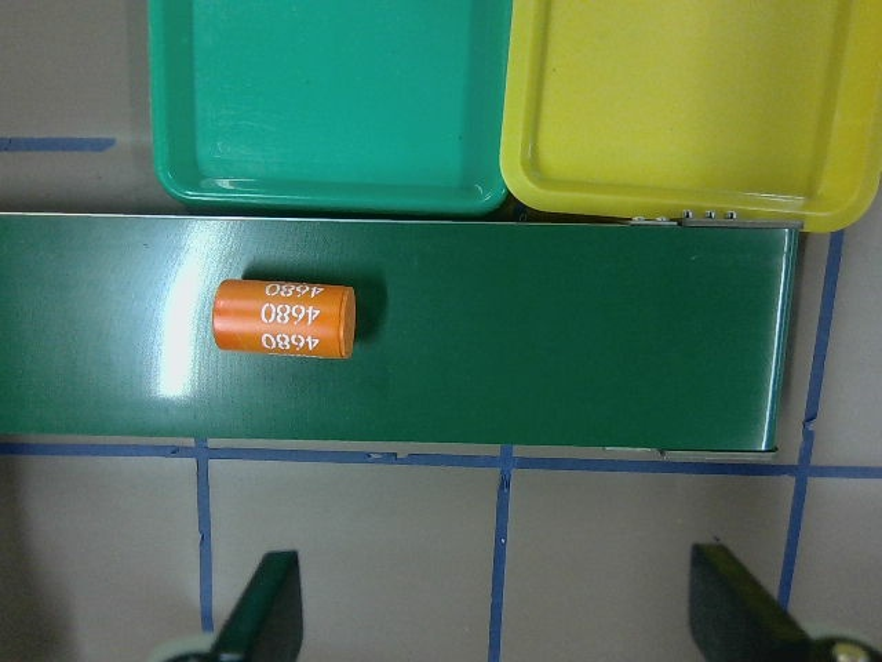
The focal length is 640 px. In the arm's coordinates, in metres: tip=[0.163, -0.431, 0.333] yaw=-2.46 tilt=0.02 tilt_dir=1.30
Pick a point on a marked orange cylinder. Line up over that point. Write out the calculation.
Marked orange cylinder: at (262, 316)
Going straight down, the gripper lands at: (469, 368)
Offset right in the image ≈ -0.127 m
Offset up in the image ≈ 0.040 m
Image right, in the arm's axes = (cos(yaw), sin(yaw)) = (cos(-2.46), sin(-2.46)) = (-0.777, -0.630)
Image up, in the arm's axes = (-sin(yaw), cos(yaw)) = (0.630, -0.777)
Move = offset right × image right + offset up × image up = -0.127 × (-0.777, -0.630) + 0.040 × (0.630, -0.777) = (0.124, 0.049) m
New position = tip + move = (0.163, -0.431) + (0.124, 0.049) = (0.287, -0.382) m
Length of the move = √(0.124² + 0.049²) = 0.133 m
Lined up before the move (within 0.02 m)? 0.133 ≥ 0.02, so no
